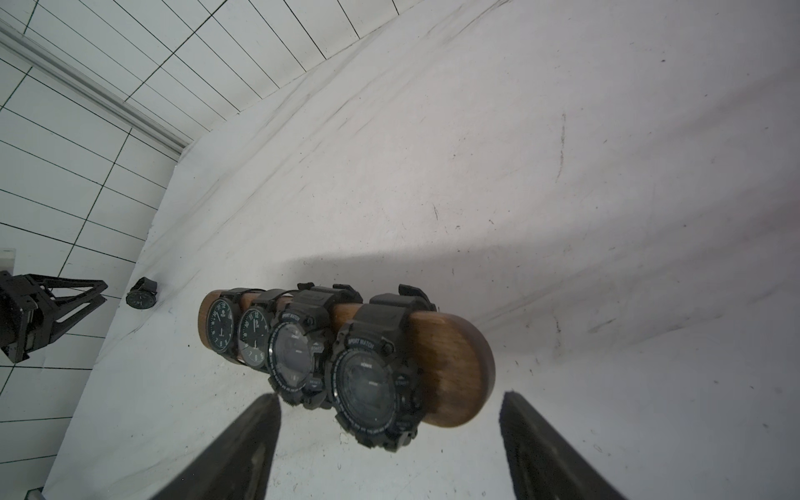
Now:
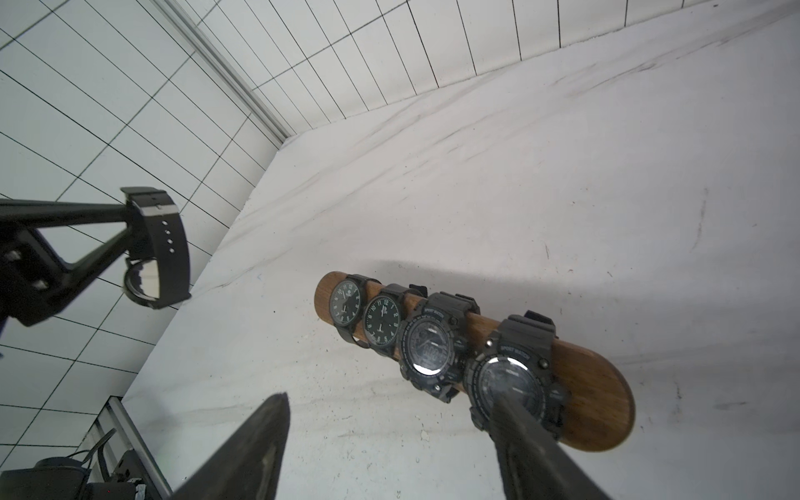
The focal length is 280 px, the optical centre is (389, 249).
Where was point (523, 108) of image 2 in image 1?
[403, 66]
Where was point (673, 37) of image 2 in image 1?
out of view
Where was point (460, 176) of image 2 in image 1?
[352, 151]
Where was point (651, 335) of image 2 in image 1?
[531, 274]
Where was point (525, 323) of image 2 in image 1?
[384, 303]
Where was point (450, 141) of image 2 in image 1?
[340, 115]
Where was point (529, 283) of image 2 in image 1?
[423, 250]
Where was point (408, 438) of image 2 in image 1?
[328, 446]
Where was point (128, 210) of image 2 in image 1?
moved
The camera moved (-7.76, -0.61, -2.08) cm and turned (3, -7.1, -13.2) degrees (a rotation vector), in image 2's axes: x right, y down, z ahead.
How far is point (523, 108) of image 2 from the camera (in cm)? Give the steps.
In image 1: (403, 66)
Lens distortion: small, but non-square pixels can throw off triangulation
Depth by eye ≈ 40.3 cm
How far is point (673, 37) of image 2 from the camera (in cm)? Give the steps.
In image 1: out of view, so can't triangulate
Depth by eye ≈ 33.8 cm
